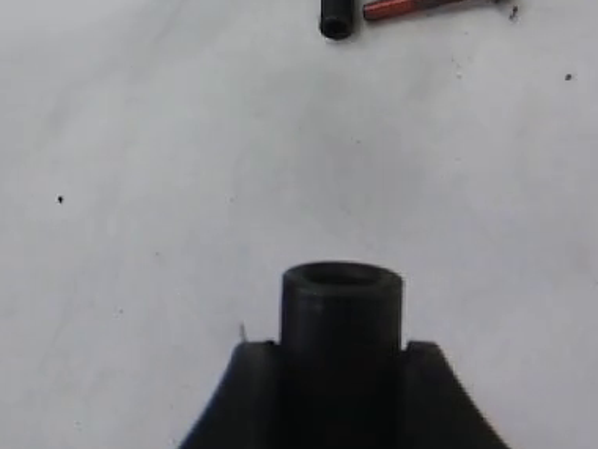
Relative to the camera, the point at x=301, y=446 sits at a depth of 4.1 inches.
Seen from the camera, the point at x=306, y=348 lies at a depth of 4.1 inches.
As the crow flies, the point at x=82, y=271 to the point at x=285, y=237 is 4.0 inches.
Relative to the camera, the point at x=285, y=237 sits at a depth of 13.4 inches.
